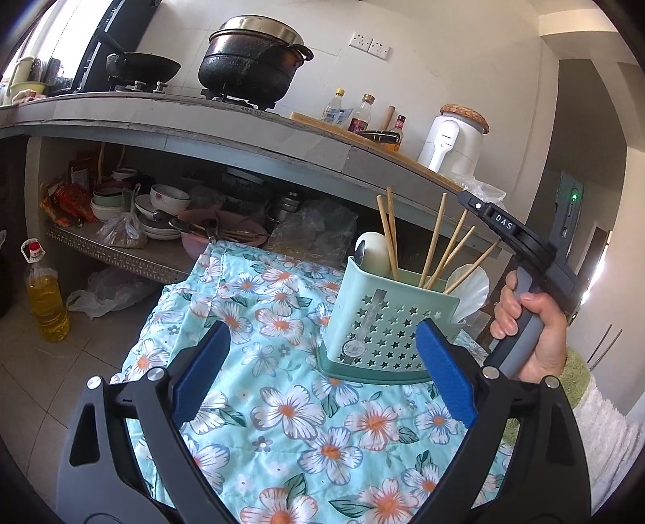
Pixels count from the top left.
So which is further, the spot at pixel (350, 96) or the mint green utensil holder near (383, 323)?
spot at pixel (350, 96)
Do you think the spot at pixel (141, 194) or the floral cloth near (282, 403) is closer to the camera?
floral cloth near (282, 403)
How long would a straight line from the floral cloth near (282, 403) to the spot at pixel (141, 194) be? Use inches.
29.6
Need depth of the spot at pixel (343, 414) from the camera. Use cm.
22.7
